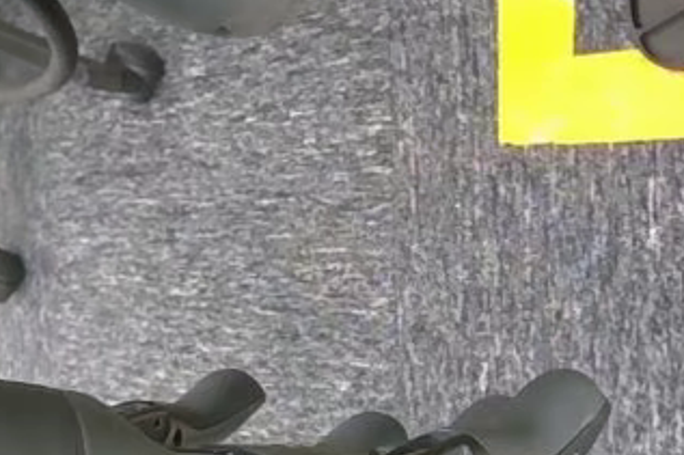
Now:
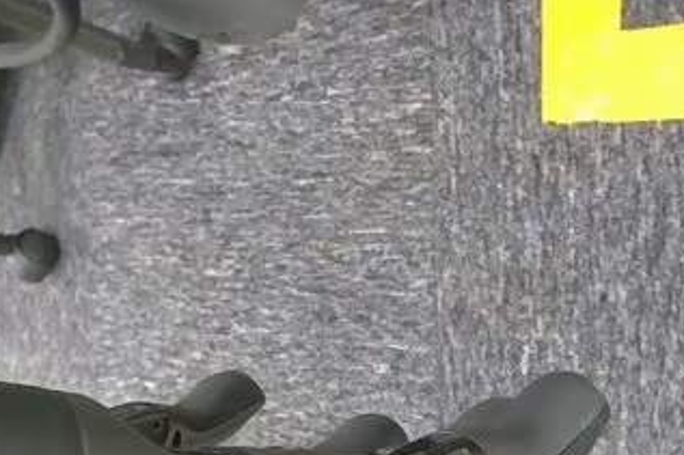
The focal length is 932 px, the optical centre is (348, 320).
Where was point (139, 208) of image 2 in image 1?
[103, 227]
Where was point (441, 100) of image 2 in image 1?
[400, 122]
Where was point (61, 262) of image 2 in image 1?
[25, 281]
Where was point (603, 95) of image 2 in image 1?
[557, 118]
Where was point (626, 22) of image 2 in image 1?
[579, 47]
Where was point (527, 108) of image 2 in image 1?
[484, 130]
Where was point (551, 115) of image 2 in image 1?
[507, 137]
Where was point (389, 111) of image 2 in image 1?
[350, 132]
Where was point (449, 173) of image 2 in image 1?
[409, 193]
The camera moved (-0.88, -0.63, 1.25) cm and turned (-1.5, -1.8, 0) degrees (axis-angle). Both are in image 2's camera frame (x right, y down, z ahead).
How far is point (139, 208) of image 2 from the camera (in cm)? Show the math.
Same point in image 1: (103, 227)
Lens distortion: small
Without the rotation = (103, 227) rotated by (1.5, 1.8, 0) degrees = (133, 203)
Shift in x = 133 - 139 = -6 px, too small to triangulate
Depth ≈ 120.5 cm
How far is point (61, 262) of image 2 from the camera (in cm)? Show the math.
Same point in image 1: (25, 281)
Lens distortion: small
Without the rotation = (25, 281) rotated by (1.5, 1.8, 0) degrees = (57, 257)
Shift in y = 257 - 262 = -5 px, too small to triangulate
Depth ≈ 131.9 cm
